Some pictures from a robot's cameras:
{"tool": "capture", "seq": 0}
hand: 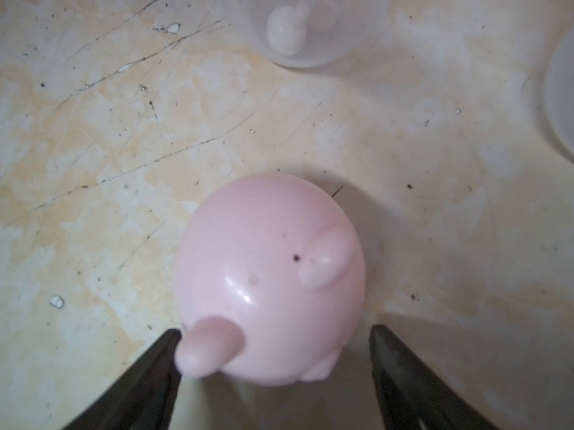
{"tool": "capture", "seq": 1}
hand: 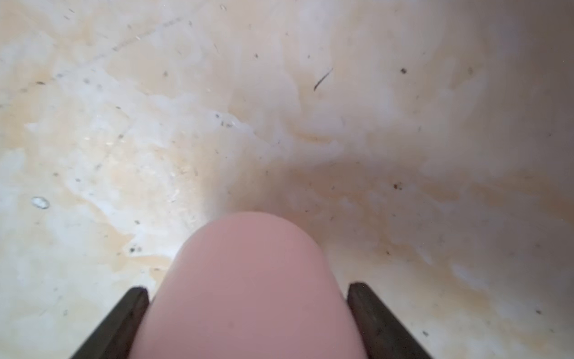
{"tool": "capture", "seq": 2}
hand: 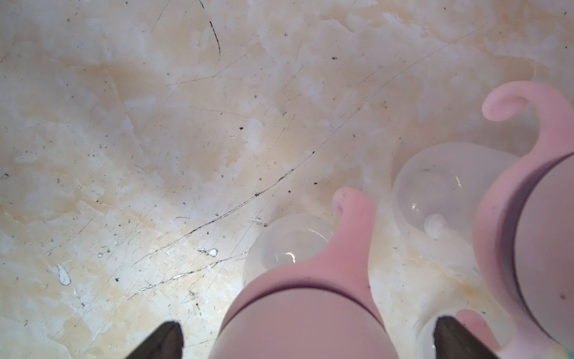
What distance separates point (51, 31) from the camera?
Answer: about 23.2 centimetres
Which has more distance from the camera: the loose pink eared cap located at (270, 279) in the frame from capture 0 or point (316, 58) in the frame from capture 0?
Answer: point (316, 58) in the frame from capture 0
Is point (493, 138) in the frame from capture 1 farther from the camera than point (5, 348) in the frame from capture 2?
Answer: no
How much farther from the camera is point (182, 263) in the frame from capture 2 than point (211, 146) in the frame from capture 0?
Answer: 12.2 centimetres
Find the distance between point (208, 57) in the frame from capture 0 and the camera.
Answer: about 12.4 centimetres
